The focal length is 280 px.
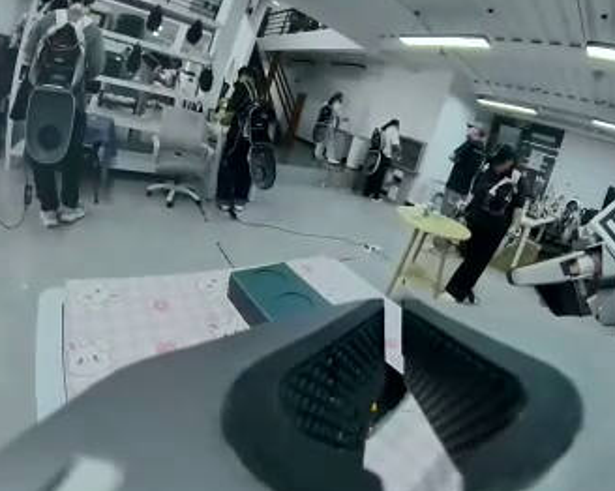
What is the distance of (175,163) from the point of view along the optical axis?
8.881 feet

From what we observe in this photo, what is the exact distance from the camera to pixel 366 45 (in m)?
3.743

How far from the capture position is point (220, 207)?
3.014 m

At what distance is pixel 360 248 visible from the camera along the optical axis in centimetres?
302.1

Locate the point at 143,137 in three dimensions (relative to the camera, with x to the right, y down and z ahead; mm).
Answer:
(-2167, -1239, 3427)

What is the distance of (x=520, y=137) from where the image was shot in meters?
3.964

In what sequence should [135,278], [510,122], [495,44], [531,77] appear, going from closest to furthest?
[135,278]
[495,44]
[531,77]
[510,122]

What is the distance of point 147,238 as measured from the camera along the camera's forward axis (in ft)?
7.227

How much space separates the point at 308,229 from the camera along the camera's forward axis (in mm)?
3158

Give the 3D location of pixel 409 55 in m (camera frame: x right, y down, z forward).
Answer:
(1.610, -3.177, 3.828)

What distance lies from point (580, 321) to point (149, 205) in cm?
441.2

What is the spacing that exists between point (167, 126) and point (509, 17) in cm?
371.2

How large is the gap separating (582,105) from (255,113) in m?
4.932

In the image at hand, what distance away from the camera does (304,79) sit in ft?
17.709

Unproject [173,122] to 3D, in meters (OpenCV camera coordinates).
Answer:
(-1.395, -1.135, 2.674)

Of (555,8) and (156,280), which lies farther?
(555,8)

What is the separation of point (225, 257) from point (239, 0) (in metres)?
3.003

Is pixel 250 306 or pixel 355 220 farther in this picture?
pixel 355 220

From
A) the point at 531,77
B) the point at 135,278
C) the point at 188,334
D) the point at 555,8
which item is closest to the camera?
the point at 188,334

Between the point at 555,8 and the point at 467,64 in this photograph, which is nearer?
the point at 555,8

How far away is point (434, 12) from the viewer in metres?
2.337

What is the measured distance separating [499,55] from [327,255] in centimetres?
333.6

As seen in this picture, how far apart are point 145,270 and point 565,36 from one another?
4273mm
